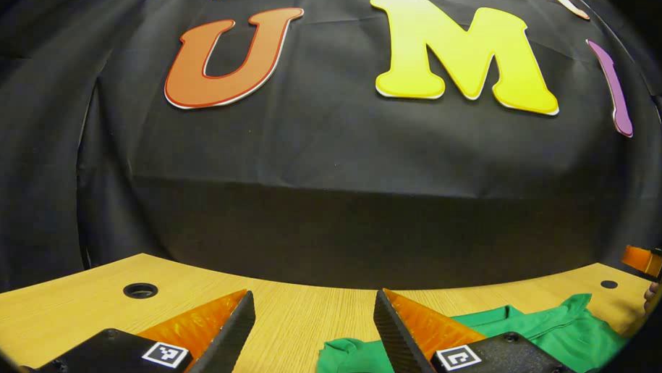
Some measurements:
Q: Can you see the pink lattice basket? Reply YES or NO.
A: NO
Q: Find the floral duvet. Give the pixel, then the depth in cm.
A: no floral duvet visible
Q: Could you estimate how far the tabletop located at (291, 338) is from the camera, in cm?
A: 19.9
